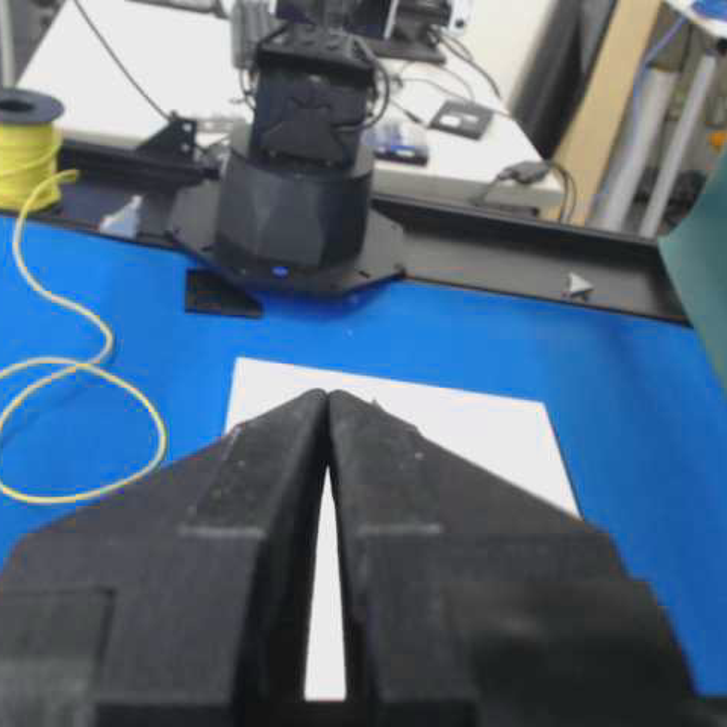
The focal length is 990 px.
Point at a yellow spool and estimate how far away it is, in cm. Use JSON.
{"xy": [8, 144], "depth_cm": 77.8}
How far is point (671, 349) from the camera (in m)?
0.814
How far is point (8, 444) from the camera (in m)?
0.554
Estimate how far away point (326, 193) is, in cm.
70.8
